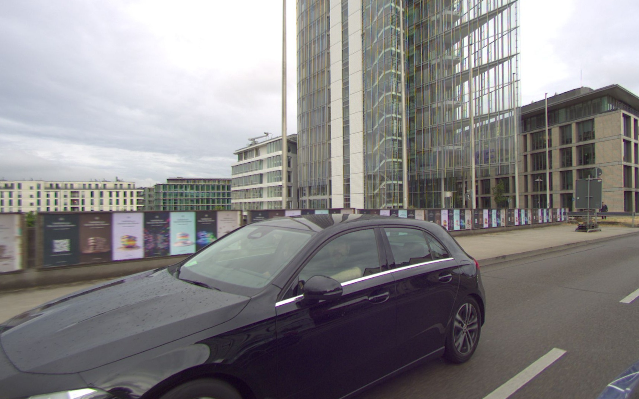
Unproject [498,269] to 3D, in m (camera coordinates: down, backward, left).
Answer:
(1.57, -8.55, -4.19)

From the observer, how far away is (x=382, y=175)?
2703 inches

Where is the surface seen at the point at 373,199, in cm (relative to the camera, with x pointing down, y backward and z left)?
(3, -6522, -976)

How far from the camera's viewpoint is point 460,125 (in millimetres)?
61817

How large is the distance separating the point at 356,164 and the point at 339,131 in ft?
26.2

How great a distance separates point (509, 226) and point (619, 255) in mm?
8666

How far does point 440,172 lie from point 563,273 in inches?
2283

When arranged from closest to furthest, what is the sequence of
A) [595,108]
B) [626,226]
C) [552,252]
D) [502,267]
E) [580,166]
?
[502,267] < [552,252] < [626,226] < [580,166] < [595,108]

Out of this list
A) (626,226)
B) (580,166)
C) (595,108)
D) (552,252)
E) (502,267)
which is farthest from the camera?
(595,108)

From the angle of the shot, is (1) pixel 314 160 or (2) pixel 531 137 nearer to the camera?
(2) pixel 531 137

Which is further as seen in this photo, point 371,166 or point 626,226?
point 371,166

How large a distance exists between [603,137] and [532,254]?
57.8 metres

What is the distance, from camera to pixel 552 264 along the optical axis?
363 inches

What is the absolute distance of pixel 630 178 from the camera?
55.0 meters

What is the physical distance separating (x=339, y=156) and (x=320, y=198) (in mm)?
10659

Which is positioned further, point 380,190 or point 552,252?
point 380,190

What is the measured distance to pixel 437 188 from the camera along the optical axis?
62891 millimetres

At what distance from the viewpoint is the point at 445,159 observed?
6142 centimetres

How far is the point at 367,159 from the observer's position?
66613 millimetres

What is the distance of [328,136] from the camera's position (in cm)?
7615

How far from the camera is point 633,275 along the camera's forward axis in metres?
7.70

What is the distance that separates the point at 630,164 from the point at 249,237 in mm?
70610

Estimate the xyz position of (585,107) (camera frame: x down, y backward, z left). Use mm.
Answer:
(-14580, -60026, -43691)
